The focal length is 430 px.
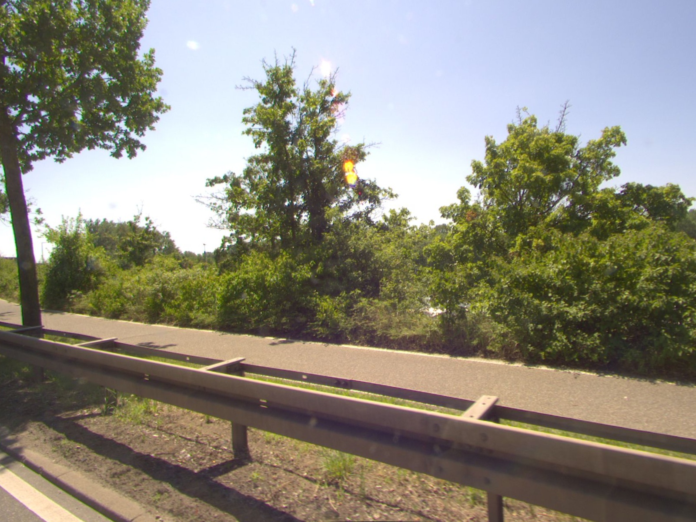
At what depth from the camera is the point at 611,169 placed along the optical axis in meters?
8.22

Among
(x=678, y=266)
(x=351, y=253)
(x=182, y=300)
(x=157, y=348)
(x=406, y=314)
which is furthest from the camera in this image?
(x=182, y=300)

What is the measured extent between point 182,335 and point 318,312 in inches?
121

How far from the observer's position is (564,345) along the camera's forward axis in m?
5.14

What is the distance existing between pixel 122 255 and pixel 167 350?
1645cm

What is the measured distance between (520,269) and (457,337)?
133 centimetres

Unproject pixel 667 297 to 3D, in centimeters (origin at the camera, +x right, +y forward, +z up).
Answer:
(370, 470, -41)

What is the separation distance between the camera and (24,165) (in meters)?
9.22

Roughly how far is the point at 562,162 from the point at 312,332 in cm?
531

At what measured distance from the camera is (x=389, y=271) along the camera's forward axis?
7921mm

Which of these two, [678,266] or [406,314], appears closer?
[678,266]

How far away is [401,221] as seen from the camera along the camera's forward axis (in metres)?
10.2

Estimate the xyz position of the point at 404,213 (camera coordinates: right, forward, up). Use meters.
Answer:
(1.41, 10.59, 1.13)

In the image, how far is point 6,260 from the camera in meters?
33.7

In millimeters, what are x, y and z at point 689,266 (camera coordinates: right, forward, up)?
(4050, 4809, -62)

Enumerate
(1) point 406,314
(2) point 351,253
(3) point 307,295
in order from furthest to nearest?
(3) point 307,295 → (2) point 351,253 → (1) point 406,314

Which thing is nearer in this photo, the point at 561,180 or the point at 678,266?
the point at 678,266

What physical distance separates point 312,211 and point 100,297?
7428mm

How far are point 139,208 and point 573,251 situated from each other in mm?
21828

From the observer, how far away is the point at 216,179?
58.3 feet

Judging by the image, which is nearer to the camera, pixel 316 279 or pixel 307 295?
pixel 316 279

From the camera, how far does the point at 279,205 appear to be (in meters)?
10.4

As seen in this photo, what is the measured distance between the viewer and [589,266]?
5483 millimetres
